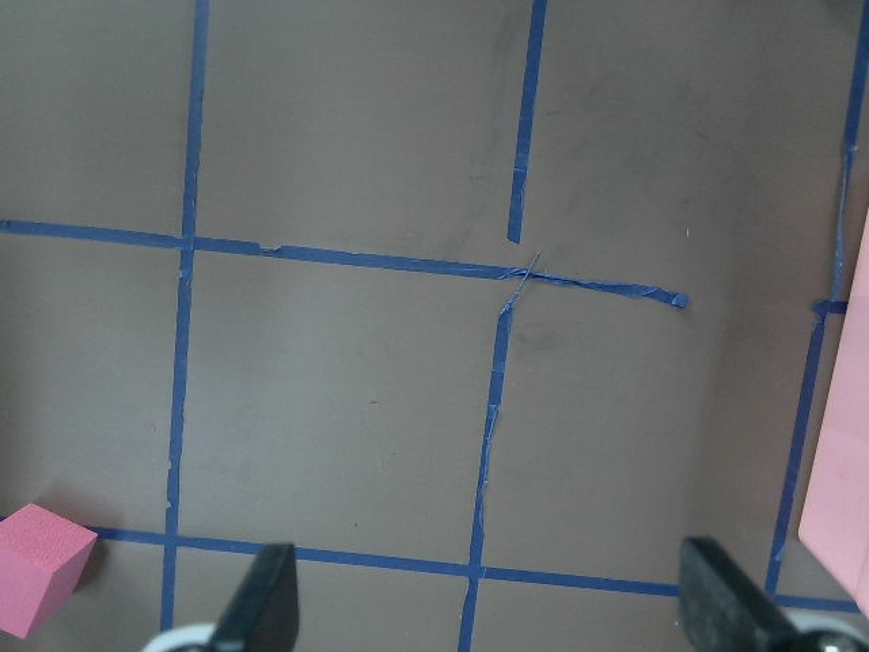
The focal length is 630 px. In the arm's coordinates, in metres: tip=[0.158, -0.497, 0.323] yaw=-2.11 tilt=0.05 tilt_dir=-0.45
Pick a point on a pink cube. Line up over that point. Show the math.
Pink cube: at (46, 549)
Going straight down, the gripper lands at: (458, 379)
Gap right in the image ~ -0.305 m
Gap up in the image ~ -0.113 m
Image right, in the arm's axes = (cos(yaw), sin(yaw)) = (cos(-2.11), sin(-2.11)) = (-0.513, -0.858)
Image up, in the arm's axes = (-sin(yaw), cos(yaw)) = (0.858, -0.513)
Move = gap right * image right + gap up * image up = -0.305 * (-0.513, -0.858) + (-0.113) * (0.858, -0.513) = (0.060, 0.320) m
Goal = tip + move = (0.158, -0.497) + (0.060, 0.320) = (0.218, -0.177) m
Distance to move = sqrt(0.060**2 + 0.320**2) = 0.326 m
Lined up before moving (within 0.02 m)? 0.326 >= 0.02, so no
